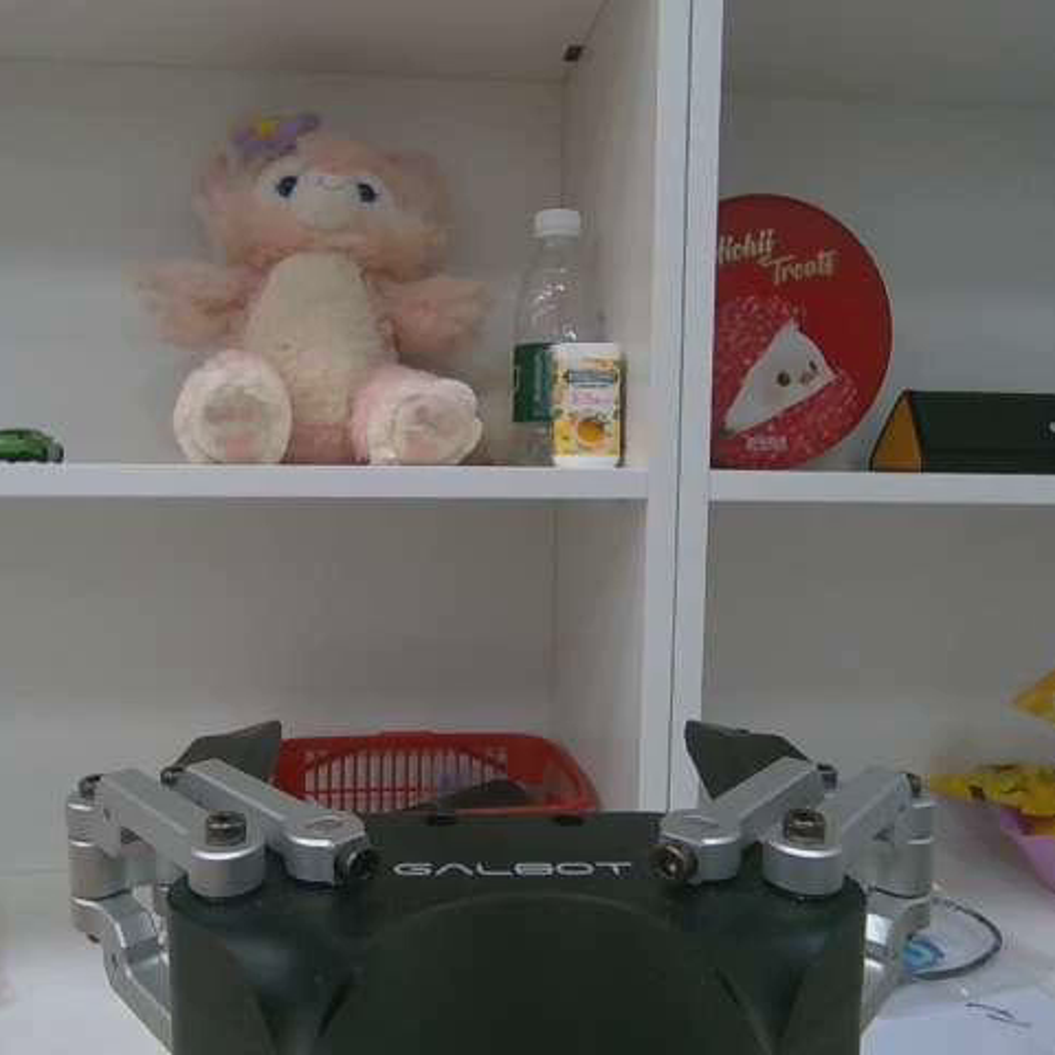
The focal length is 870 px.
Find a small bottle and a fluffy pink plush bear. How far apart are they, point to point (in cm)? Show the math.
Small bottle: at (585, 368), depth ≈ 54.8 cm
Fluffy pink plush bear: at (328, 225), depth ≈ 60.5 cm
Difference across the image ≈ 20.3 cm
Depth difference = 60.5 − 54.8 = 5.7 cm
Straight-line distance = √(difference across the image² + depth difference²) = √(20.3² + 5.7²) = 21.1 cm
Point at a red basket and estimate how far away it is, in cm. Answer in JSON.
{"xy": [390, 770], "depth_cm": 74.5}
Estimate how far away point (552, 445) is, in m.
0.565
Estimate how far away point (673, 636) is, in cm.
52.2
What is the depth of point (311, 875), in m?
0.137
